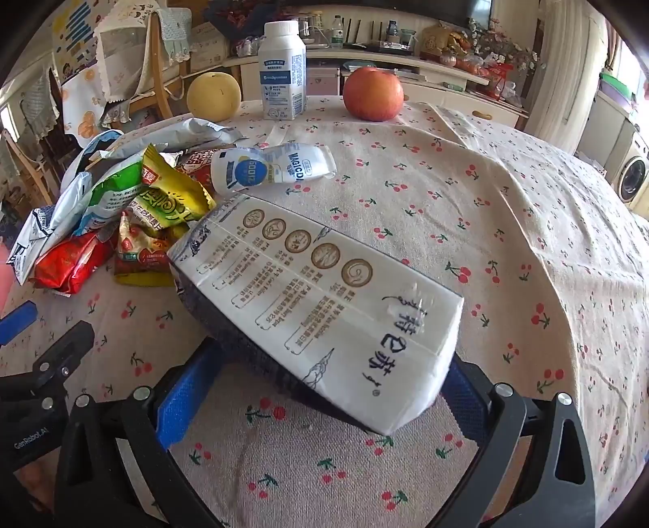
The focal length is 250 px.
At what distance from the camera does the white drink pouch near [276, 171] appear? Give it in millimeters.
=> 159mm
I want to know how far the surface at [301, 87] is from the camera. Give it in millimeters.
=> 248mm
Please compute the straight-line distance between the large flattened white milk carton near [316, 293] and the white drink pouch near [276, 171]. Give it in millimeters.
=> 107mm
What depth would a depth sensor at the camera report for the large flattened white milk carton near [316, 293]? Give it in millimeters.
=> 90mm
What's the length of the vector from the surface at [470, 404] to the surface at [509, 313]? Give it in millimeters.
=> 87mm
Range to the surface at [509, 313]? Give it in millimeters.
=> 121mm
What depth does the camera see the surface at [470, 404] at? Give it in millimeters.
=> 65mm
